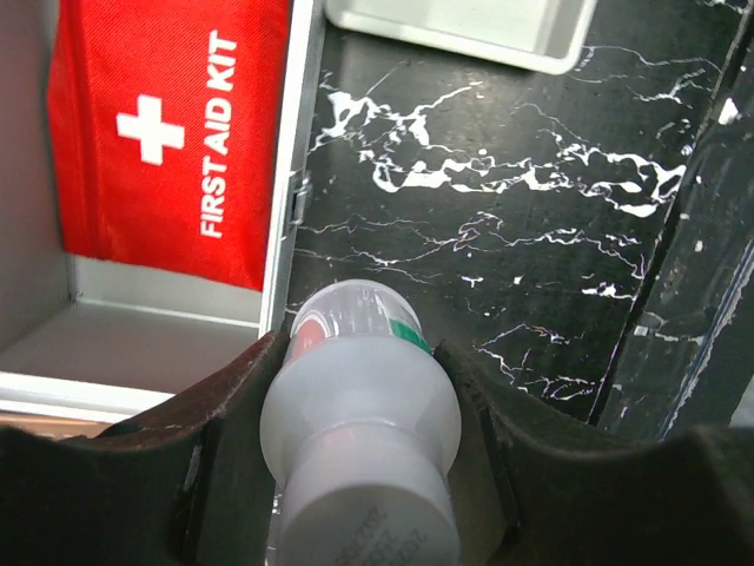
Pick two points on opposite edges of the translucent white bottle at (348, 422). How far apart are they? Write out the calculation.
Physical span: about 4.4 cm
Opposite edges: (260, 422), (460, 422)
Apparent span = 460 - 260 = 200 px
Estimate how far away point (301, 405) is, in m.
0.095
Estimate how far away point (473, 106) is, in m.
0.297
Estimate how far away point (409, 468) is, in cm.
7.4
